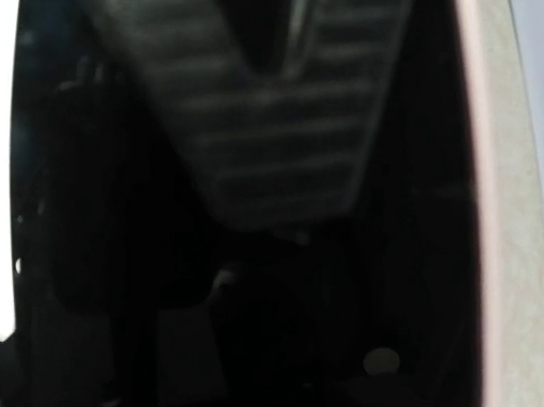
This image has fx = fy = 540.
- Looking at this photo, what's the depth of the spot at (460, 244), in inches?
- Looks like 2.5 inches.
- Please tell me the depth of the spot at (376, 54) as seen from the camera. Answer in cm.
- Its depth is about 5.3 centimeters.
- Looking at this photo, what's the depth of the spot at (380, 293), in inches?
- It's 2.5 inches away.
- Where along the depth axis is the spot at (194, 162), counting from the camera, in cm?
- Somewhere near 5.1 centimeters.
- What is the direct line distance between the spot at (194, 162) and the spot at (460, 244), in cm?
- approx 3.3 centimeters
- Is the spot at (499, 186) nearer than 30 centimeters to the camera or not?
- Nope
